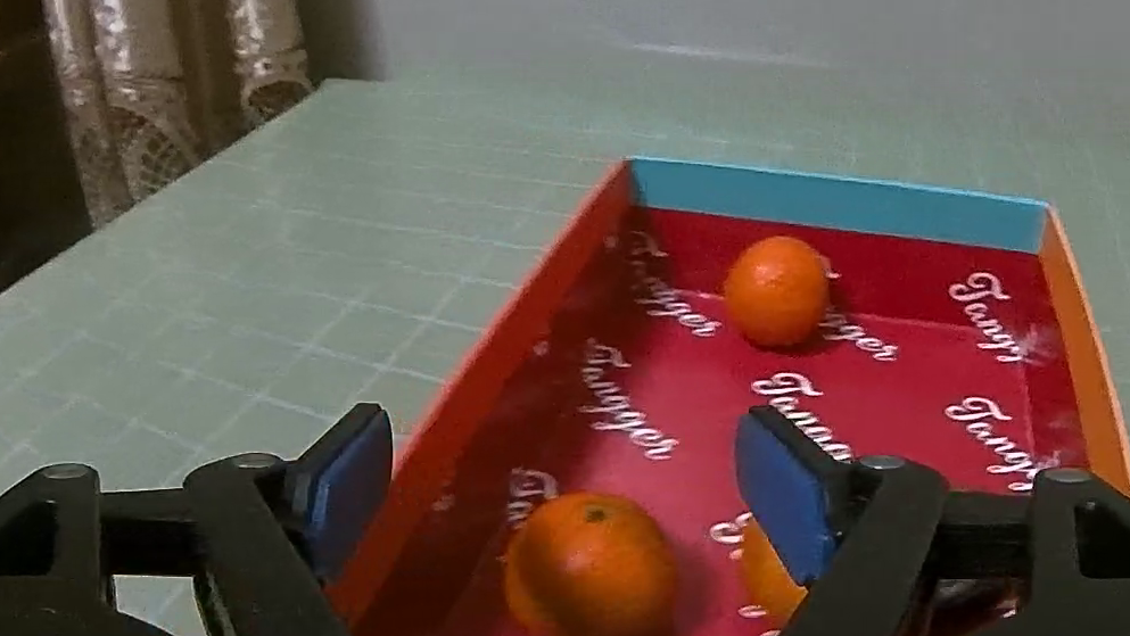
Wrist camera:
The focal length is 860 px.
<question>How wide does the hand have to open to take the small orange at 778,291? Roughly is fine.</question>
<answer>Close to 37 mm.</answer>
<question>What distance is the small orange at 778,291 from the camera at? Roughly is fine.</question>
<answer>That's 292 mm.</answer>
